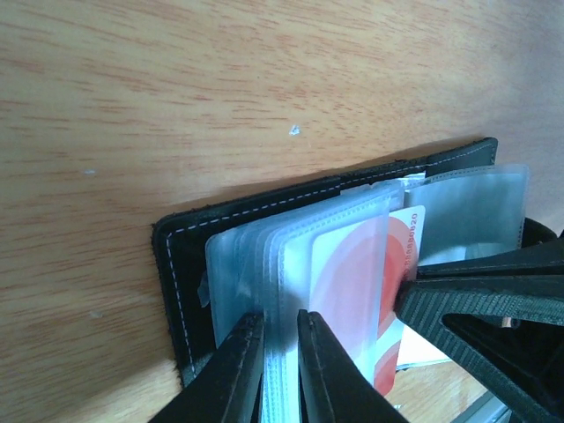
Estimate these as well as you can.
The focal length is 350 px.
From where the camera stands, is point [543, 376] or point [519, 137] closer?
point [543, 376]
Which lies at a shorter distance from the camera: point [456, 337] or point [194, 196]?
point [194, 196]
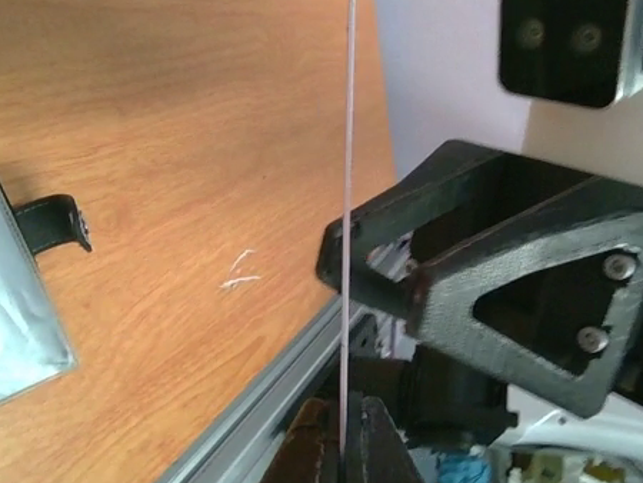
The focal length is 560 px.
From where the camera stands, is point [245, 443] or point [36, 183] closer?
point [36, 183]
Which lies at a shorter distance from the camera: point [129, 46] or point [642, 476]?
point [129, 46]
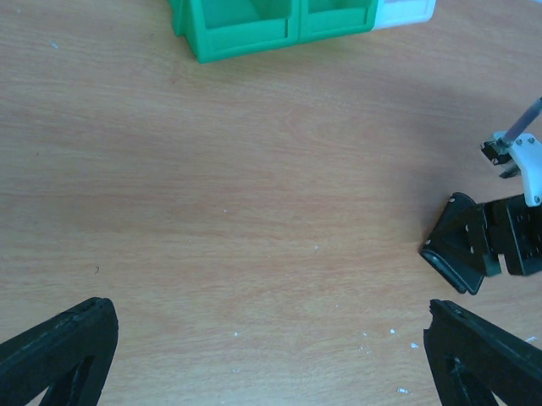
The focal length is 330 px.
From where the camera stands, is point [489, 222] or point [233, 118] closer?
point [489, 222]
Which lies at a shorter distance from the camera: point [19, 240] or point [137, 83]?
point [19, 240]
